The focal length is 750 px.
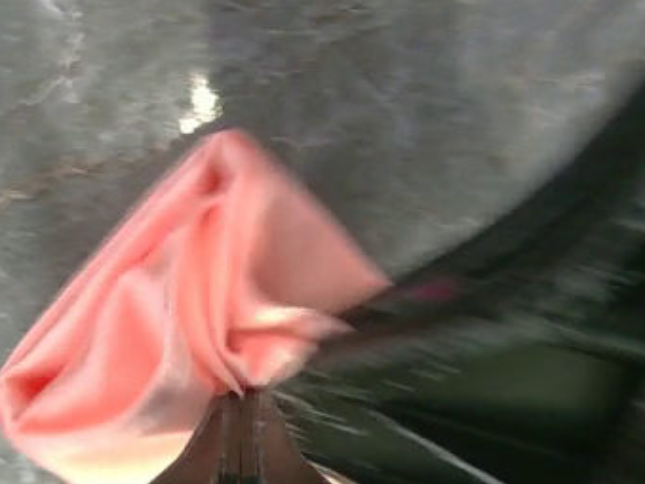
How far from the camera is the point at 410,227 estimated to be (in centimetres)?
19.7

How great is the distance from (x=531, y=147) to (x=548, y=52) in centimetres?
2.4

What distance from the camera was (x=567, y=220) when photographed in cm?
11.0

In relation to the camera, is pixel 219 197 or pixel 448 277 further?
pixel 219 197

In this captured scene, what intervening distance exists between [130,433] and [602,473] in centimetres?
8.5

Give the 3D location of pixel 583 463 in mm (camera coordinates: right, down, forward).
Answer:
(41, 35, 120)

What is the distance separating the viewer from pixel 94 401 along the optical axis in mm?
140

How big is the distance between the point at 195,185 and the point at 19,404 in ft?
0.20

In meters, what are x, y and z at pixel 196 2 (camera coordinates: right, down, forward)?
(-0.027, -0.050, 0.160)

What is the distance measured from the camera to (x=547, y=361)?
0.12 meters

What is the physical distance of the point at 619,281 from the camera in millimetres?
102

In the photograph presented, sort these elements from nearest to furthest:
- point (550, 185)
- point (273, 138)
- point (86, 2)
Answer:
point (550, 185)
point (86, 2)
point (273, 138)

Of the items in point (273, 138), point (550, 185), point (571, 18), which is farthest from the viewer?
point (571, 18)

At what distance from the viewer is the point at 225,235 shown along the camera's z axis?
147 mm

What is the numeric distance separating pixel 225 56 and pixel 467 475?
0.10m

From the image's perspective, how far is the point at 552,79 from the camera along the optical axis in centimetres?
20.1

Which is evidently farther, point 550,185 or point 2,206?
point 2,206

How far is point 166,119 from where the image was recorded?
0.539 ft

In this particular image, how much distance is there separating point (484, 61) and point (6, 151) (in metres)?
0.11

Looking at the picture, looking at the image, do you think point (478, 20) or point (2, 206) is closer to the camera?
point (2, 206)

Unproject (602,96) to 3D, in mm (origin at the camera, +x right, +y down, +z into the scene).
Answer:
(73, -38, 208)

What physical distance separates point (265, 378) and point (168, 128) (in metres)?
0.06

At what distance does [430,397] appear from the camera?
0.13 metres
